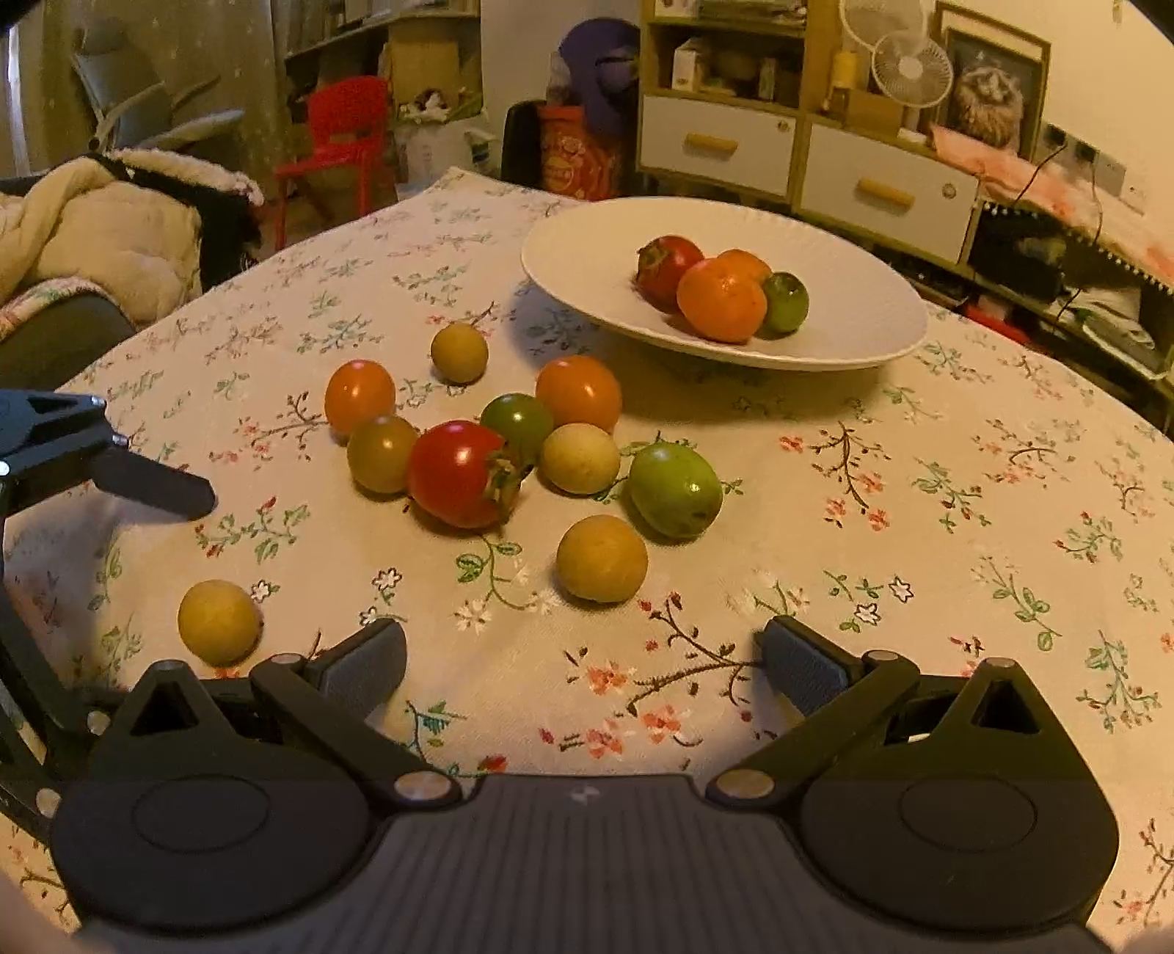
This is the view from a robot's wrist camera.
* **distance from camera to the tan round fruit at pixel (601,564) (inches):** 5.8
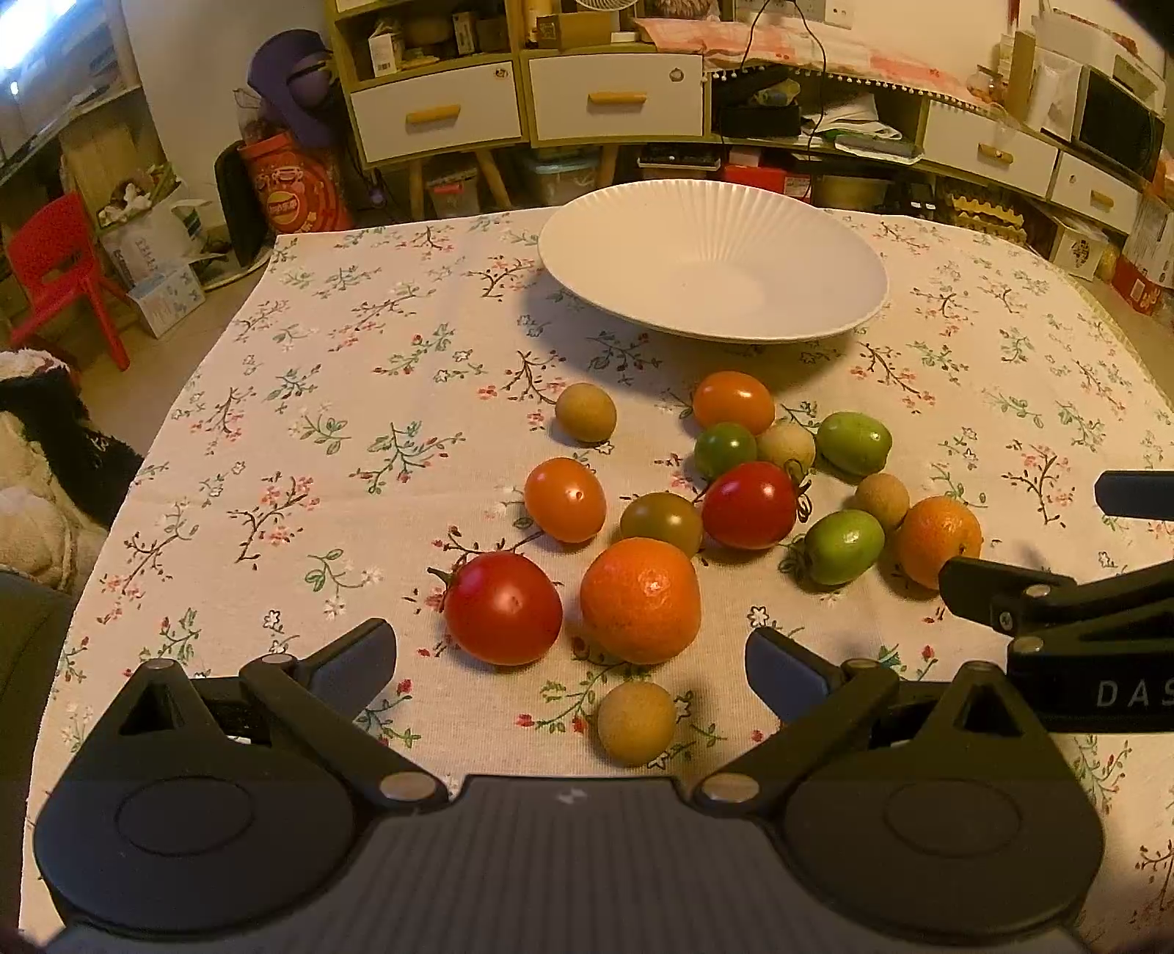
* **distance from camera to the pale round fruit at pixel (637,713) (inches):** 6.3
